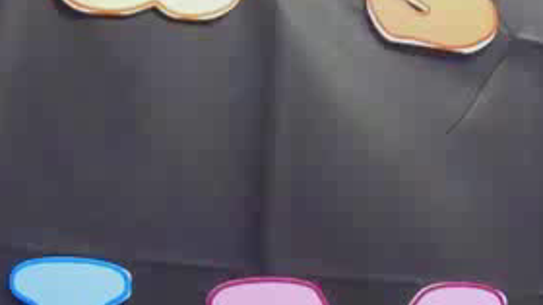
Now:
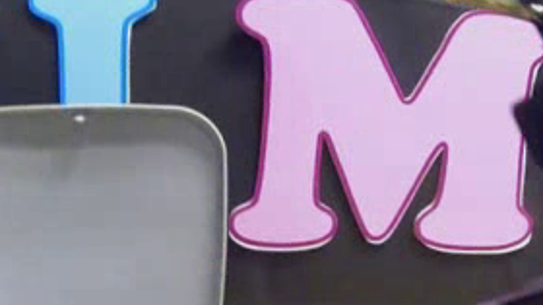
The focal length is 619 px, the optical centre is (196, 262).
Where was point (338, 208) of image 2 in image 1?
out of view
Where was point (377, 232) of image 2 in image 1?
out of view
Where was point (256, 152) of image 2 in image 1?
out of view
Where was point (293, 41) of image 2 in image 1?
out of view
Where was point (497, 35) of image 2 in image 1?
out of view
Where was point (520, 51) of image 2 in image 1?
out of view
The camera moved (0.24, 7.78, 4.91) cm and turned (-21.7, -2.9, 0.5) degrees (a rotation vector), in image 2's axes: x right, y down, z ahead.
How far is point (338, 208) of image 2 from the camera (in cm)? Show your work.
In image 1: out of view, so can't triangulate
Depth ≈ 65.1 cm
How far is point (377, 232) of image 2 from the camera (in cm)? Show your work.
In image 1: out of view, so can't triangulate
Depth ≈ 65.9 cm
